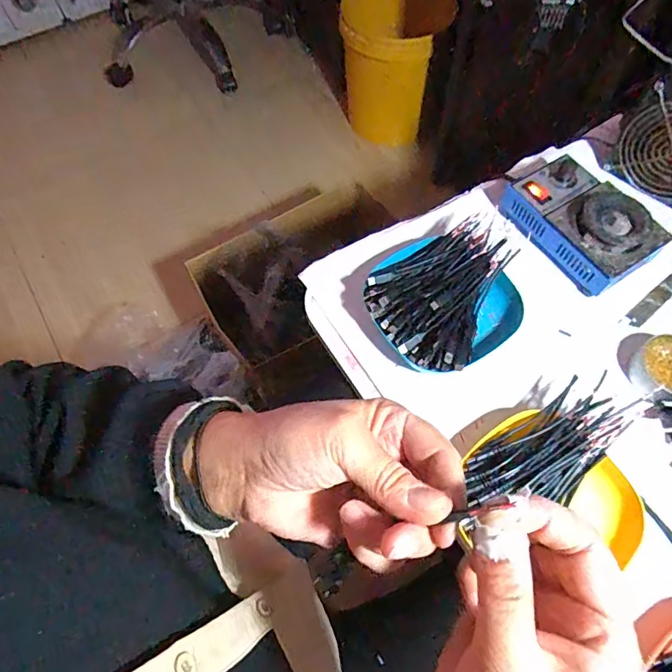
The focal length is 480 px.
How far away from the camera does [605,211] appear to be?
19.16 inches

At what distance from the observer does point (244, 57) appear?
1447 millimetres

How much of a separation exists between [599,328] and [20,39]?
1.814 meters

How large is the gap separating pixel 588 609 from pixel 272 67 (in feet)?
5.165

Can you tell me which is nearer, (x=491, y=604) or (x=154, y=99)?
(x=491, y=604)

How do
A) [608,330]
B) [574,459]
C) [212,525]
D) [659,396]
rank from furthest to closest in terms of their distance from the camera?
1. [608,330]
2. [659,396]
3. [574,459]
4. [212,525]

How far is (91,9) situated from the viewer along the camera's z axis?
1538 mm

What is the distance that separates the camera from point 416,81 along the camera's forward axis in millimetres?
1240

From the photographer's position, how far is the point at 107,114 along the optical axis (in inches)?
61.09

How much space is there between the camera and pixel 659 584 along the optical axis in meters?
0.377

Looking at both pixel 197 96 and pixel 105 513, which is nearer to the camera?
pixel 105 513

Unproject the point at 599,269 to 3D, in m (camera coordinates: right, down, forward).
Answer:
(0.267, -0.067, 0.481)

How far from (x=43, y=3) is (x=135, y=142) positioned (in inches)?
15.98

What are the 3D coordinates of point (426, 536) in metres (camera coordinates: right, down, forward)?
(0.039, 0.085, 0.202)

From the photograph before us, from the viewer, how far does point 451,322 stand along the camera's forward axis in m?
0.461

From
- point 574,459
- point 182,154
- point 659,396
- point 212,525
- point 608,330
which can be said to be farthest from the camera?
point 182,154

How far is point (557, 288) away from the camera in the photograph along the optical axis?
49.9cm

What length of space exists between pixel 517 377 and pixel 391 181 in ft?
3.772

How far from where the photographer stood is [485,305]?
481mm

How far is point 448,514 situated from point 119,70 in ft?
5.401

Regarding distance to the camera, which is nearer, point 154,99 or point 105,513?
point 105,513

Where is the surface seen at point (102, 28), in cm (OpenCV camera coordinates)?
(-73.4, -96.6, 158.1)

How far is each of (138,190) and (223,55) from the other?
55.0 centimetres
